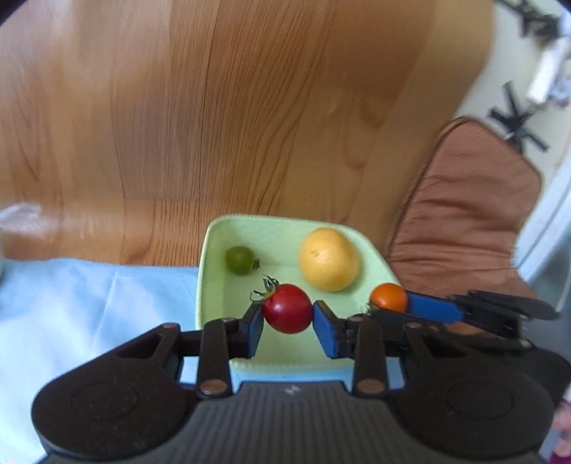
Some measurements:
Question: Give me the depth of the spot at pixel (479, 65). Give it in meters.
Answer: 0.181 meters

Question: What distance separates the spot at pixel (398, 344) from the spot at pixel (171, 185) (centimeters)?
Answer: 25.3 centimeters

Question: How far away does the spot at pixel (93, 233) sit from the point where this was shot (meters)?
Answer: 0.241 meters

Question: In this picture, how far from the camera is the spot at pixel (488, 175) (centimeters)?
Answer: 29.4 centimeters

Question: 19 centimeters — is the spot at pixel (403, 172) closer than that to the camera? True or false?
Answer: false

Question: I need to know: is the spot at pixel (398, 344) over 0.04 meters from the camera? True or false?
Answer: true

